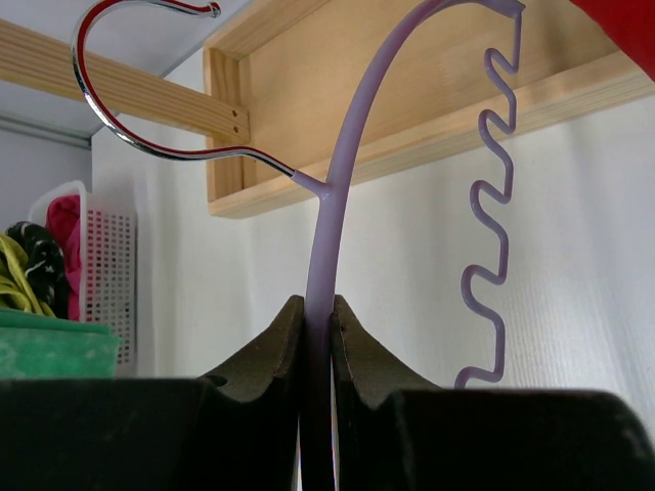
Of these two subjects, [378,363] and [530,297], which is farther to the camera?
[530,297]

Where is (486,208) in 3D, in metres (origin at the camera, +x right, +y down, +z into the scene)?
(0.133, -0.034, 0.333)

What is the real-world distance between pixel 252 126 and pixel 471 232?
0.320m

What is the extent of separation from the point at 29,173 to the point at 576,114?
3.183 ft

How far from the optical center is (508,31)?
12.88 inches

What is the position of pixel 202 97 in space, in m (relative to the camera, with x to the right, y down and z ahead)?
(-0.148, -0.179, 0.472)

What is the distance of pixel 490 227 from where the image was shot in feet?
1.084

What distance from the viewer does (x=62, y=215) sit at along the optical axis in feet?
2.089

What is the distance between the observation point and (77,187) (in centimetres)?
62.6

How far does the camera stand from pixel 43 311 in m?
0.542

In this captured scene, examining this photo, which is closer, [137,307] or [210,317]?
[210,317]

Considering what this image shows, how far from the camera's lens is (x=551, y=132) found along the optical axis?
307 mm

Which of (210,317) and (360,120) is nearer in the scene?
(360,120)

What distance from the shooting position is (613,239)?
0.278 meters

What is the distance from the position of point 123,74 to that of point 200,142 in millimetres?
206

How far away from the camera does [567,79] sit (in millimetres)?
260

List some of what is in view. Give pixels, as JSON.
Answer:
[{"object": "bare purple hanger", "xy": [321, 240]}]

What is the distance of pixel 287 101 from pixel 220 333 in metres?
0.314
